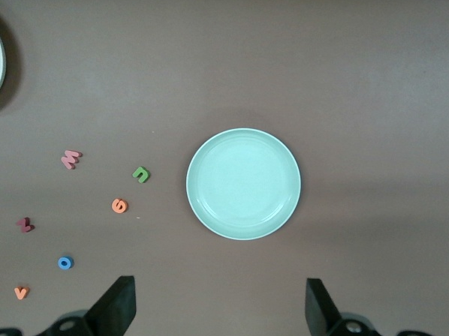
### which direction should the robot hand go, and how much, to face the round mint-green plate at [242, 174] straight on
It needs 1.6 cm to the right and 2.6 cm up.

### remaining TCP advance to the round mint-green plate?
Looks like 36.2 cm.

